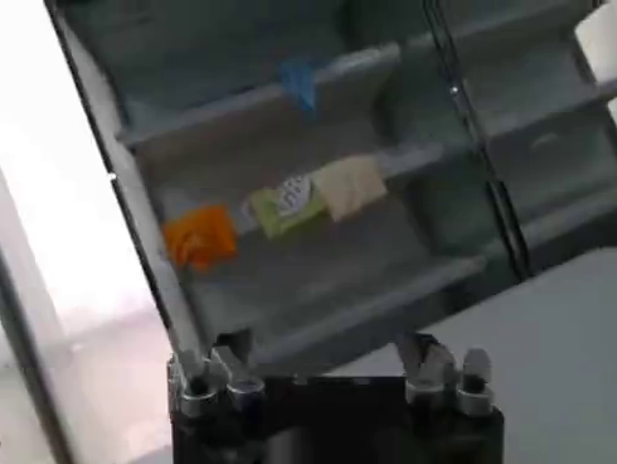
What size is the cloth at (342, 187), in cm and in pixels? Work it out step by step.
Real size ≈ 18.7 cm
Opposite edges: (323, 198), (378, 170)
Size in pixels = √((378 - 323)² + (198 - 170)²) = 62 px
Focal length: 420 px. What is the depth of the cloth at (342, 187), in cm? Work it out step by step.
Depth = focal length · real size / size in pixels = 420 · 18.7 / 62 = 126.7 cm
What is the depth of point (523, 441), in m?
0.34
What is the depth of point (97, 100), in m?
1.17
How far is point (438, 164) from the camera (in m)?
1.32
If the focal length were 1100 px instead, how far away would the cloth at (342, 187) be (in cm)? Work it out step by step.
Depth = focal length · real size / size in pixels = 1100 · 18.7 / 62 = 331.8 cm
